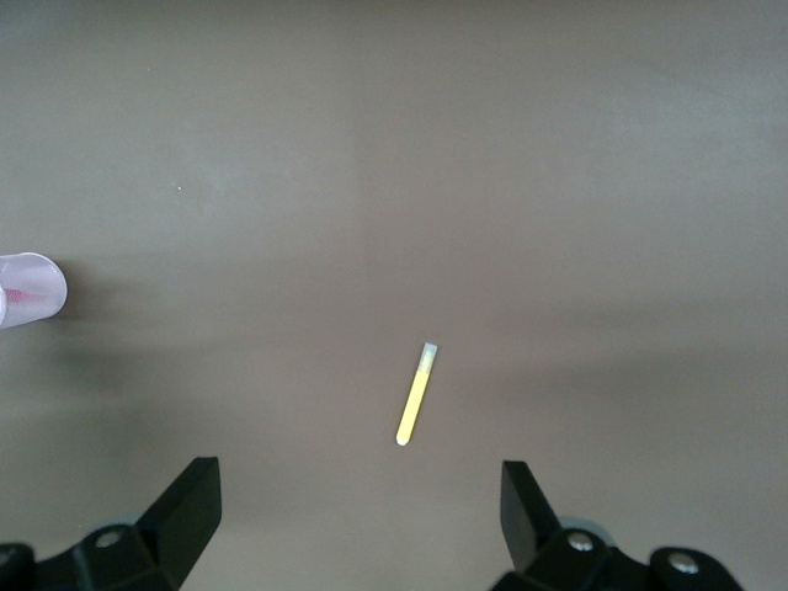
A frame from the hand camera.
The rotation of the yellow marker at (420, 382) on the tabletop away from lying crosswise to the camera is 74°.
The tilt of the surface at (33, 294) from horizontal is 84°.
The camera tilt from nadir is 9°.
